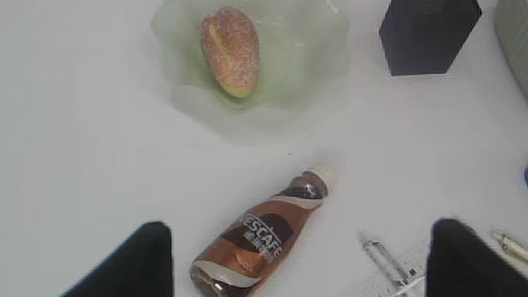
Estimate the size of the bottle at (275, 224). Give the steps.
True size ≈ 16.4 cm
Edges: (205, 295), (329, 171)
Apparent size = sqrt((329 - 205)^2 + (295 - 171)^2) = 175 px
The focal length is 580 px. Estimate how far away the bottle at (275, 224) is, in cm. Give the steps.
Depth = focal length * true size / apparent size = 580 * 16.4 / 175 = 54.4 cm
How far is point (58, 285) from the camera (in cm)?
52.7
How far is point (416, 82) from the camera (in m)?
0.702
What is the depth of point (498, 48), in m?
0.749
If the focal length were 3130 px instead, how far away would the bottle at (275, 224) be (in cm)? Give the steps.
Depth = focal length * true size / apparent size = 3130 * 16.4 / 175 = 293.3 cm
